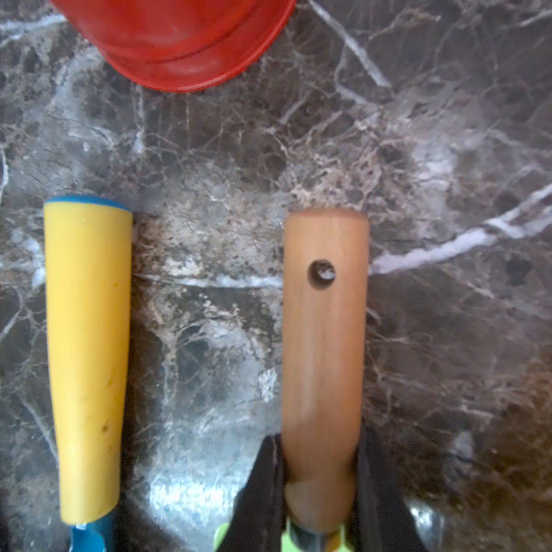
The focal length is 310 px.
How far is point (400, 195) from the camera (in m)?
0.106
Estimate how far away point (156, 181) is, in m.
0.120
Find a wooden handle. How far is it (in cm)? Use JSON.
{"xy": [307, 435], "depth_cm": 8.0}
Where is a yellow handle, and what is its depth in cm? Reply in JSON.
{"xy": [86, 223], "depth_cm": 9.9}
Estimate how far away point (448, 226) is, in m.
0.103
